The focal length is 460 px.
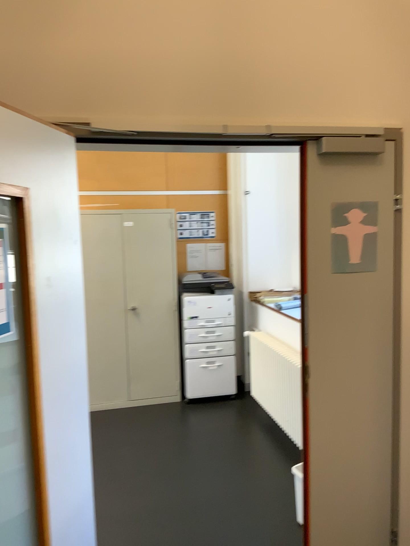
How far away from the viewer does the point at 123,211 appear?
4430 mm

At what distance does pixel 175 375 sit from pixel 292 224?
76.1 inches

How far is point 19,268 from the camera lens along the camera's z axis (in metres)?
1.25

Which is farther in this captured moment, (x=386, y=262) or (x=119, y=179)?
(x=119, y=179)

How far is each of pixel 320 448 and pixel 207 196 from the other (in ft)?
11.0

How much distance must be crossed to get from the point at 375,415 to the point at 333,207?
94 cm

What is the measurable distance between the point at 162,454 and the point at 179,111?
253 centimetres

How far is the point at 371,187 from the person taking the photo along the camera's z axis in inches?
75.4

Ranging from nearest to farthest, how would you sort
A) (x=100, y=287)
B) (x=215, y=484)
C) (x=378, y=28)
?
(x=378, y=28) → (x=215, y=484) → (x=100, y=287)

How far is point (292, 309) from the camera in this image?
3.89 meters

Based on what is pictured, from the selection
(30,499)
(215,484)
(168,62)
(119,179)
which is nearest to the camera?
(30,499)

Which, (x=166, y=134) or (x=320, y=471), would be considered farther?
(x=320, y=471)

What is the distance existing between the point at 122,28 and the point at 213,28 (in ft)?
1.15

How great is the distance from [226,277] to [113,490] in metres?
2.61

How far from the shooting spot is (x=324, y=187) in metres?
1.89

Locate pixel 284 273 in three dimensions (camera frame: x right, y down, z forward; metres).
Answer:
(0.82, 0.06, 4.68)

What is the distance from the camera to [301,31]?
183 cm

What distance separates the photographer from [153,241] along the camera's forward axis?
4344mm

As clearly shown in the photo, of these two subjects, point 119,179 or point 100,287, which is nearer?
point 100,287

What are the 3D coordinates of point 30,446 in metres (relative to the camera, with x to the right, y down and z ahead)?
(-0.50, 0.51, 1.30)

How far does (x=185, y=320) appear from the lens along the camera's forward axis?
432 centimetres

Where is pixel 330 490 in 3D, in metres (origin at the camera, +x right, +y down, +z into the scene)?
(0.56, 0.98, 2.00)

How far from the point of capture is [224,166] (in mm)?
4938
